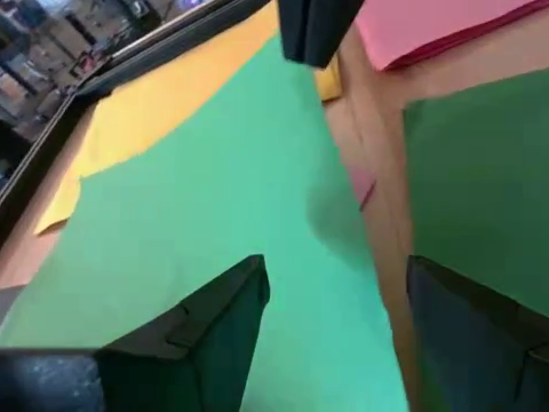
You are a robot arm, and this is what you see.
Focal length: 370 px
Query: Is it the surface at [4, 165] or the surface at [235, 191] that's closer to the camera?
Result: surface at [235, 191]
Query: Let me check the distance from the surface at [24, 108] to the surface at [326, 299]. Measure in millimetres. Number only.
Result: 4650
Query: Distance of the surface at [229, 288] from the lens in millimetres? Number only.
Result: 82
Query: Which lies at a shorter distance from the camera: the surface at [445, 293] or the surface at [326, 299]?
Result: surface at [445, 293]
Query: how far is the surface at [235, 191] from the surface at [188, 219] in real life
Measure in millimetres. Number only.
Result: 37
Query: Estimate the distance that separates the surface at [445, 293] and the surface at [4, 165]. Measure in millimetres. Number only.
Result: 3900
